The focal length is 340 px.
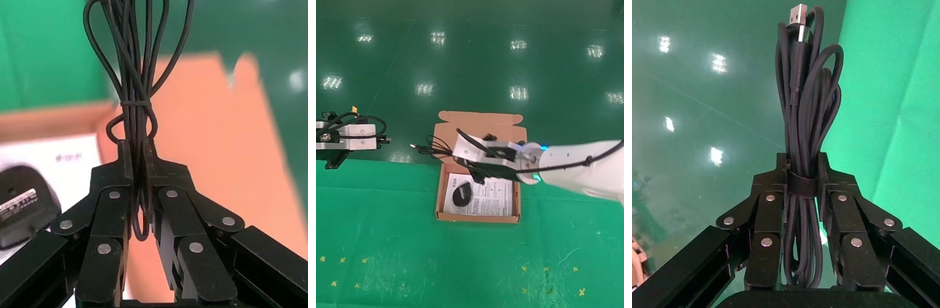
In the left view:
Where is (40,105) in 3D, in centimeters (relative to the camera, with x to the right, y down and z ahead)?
(-12.3, -5.3, 35.7)

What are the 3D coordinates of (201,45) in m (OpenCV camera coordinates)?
(0.062, -0.145, 0.462)

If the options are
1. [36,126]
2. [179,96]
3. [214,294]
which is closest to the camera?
[214,294]

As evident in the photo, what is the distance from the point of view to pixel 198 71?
0.422 meters

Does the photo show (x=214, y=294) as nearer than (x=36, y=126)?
Yes

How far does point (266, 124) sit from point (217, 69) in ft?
0.324

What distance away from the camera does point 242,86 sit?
0.463 meters

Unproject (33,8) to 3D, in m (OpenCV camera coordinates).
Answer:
(-0.141, -0.170, 0.380)

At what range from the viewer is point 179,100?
1.292 ft

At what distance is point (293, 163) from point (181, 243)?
0.433 metres

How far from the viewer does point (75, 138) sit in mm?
369

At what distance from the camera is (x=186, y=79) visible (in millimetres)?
407

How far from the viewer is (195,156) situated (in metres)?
0.387

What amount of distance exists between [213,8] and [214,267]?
482 mm

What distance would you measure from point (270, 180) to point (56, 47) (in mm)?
308

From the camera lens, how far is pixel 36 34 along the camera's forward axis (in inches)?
14.73

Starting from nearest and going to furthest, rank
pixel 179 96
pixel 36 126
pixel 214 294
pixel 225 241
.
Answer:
pixel 214 294, pixel 225 241, pixel 36 126, pixel 179 96

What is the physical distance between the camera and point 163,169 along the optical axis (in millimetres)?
131

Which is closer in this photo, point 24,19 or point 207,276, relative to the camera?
point 207,276

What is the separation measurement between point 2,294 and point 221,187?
0.342 meters

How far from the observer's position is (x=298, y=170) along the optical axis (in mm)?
489

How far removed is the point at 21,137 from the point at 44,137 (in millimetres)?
25
